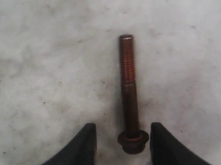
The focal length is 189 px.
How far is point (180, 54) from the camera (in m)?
0.12
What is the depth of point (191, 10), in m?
0.12
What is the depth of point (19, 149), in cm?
12.3
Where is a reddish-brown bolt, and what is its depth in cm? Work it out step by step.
Location: (130, 96)
Opposite edges: (133, 36), (133, 153)
Size in the image = 153 − 36 = 117 px
Real size ≈ 7.4 cm
Distance = focal length × real size ÷ size in the image = 189 × 7.4 ÷ 117 = 12.0 cm
